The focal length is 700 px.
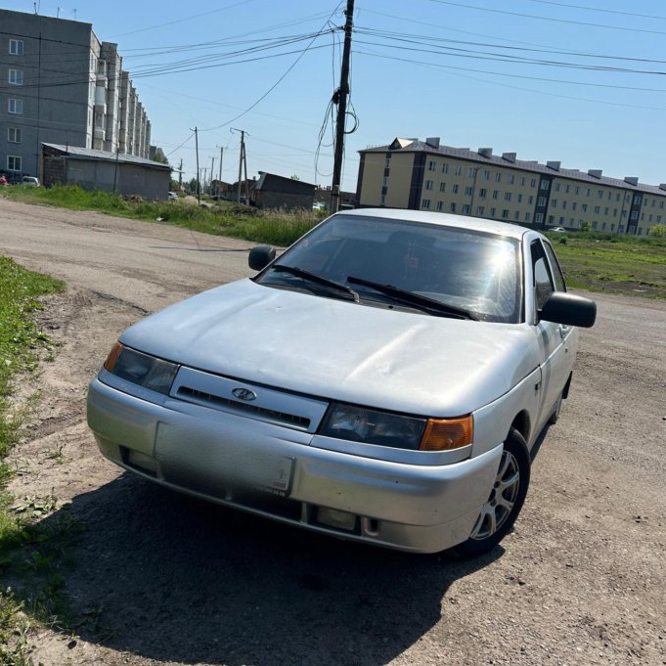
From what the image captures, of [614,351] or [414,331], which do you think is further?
[614,351]

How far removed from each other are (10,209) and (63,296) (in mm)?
17878

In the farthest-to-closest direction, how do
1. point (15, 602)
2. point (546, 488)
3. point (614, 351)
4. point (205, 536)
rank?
point (614, 351) → point (546, 488) → point (205, 536) → point (15, 602)

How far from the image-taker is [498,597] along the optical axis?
3.04 metres

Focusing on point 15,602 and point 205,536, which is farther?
point 205,536

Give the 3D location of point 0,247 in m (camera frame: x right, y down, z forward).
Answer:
(-5.85, -1.50, 12.39)

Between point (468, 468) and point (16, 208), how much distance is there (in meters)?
26.0

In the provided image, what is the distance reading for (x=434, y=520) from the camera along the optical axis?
2685 millimetres

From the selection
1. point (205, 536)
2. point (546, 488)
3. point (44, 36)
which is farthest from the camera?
point (44, 36)

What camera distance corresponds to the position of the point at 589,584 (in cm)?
323

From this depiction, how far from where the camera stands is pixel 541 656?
2.64 metres

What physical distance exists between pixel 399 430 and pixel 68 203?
3259 centimetres

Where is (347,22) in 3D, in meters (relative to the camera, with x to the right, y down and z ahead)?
(0.52, -10.96, 24.82)

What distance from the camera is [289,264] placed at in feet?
14.5

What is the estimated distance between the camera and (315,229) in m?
4.70

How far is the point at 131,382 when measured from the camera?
3092 mm

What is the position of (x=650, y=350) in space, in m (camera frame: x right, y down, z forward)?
(4.43, 0.25, 9.76)

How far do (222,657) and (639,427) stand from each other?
464 centimetres

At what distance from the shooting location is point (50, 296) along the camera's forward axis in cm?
844

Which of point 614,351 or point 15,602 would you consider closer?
point 15,602

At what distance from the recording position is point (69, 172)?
46835mm

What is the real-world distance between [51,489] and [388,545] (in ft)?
6.11

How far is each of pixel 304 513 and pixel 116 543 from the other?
98 cm
